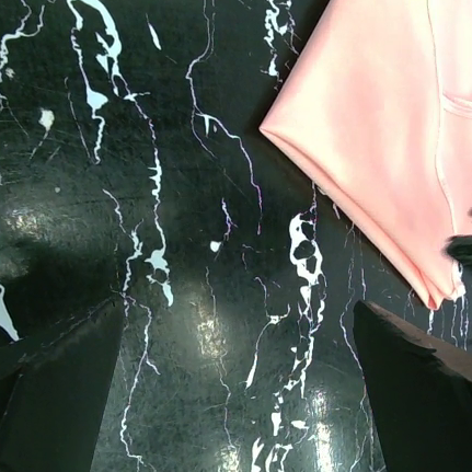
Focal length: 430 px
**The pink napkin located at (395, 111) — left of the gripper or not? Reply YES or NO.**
NO

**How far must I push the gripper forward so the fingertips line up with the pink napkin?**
160 mm

